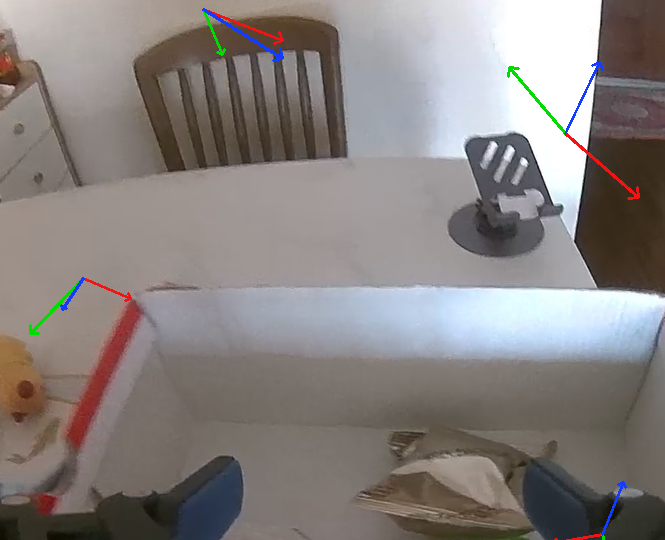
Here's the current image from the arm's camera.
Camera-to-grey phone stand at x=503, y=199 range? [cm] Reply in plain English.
From where the picture was taken, the grey phone stand at x=503, y=199 is about 41.3 cm away.

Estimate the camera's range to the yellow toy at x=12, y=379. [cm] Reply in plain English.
Looking through the camera, the yellow toy at x=12, y=379 is about 35.4 cm away.

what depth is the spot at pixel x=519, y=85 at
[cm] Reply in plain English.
From the viewpoint of this photo, the spot at pixel x=519, y=85 is 115.7 cm away.

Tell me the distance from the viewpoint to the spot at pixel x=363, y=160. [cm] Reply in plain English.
The distance from the camera to the spot at pixel x=363, y=160 comes out to 59.1 cm.

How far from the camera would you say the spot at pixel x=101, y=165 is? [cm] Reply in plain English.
The photo places the spot at pixel x=101, y=165 at a depth of 136.5 cm.

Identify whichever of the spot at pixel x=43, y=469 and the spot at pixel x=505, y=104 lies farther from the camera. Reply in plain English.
Comparing the spot at pixel x=43, y=469 with the spot at pixel x=505, y=104, the object at greater depth is the spot at pixel x=505, y=104.

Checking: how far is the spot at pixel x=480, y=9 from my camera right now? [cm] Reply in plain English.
The camera sees the spot at pixel x=480, y=9 at a depth of 106.1 cm.

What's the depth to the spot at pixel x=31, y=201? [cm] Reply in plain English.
The estimated depth of the spot at pixel x=31, y=201 from the camera is 65.4 cm.

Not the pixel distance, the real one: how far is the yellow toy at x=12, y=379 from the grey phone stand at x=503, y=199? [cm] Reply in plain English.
distance from the yellow toy at x=12, y=379 to the grey phone stand at x=503, y=199 is roughly 39.2 cm

